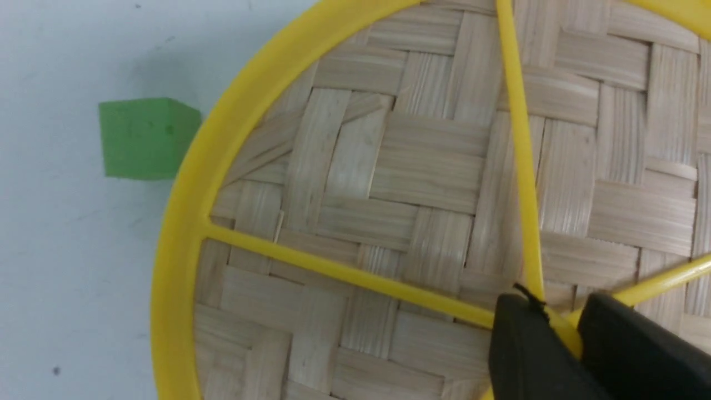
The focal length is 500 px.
closest between the spot at (170,144) and the lid seen at (389,184) ... the lid seen at (389,184)
range offset the spot at (84,76) behind the spot at (541,26) ... 0.10 m
line length the lid seen at (389,184) to the spot at (541,26) ... 0.06 m
the spot at (74,166) ↔ the spot at (283,63) distance ... 0.16 m
nearest pick (the spot at (74,166), the spot at (283,63)) ... the spot at (283,63)
